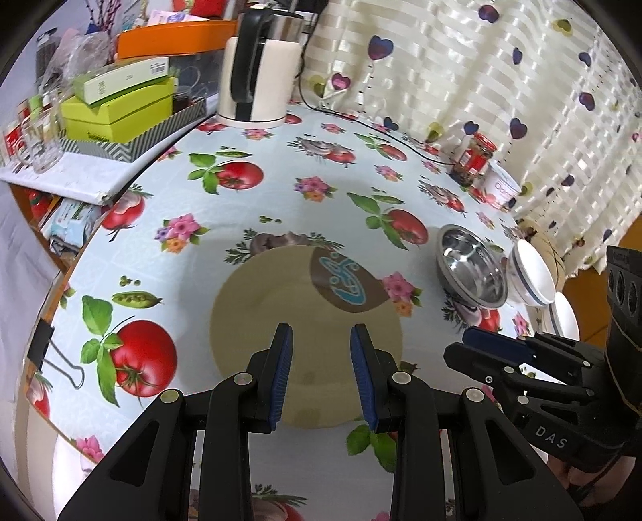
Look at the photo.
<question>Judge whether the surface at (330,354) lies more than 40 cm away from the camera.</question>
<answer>No.</answer>
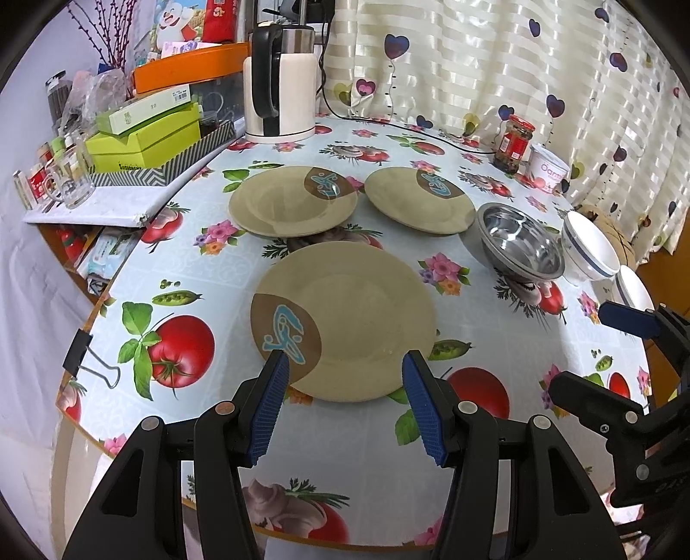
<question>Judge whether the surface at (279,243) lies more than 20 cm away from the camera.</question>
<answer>Yes.</answer>
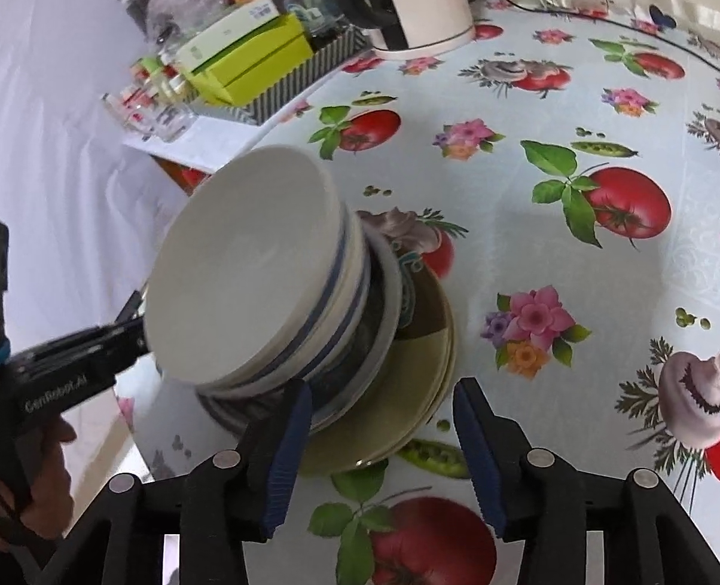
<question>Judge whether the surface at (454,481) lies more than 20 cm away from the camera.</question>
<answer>No.</answer>
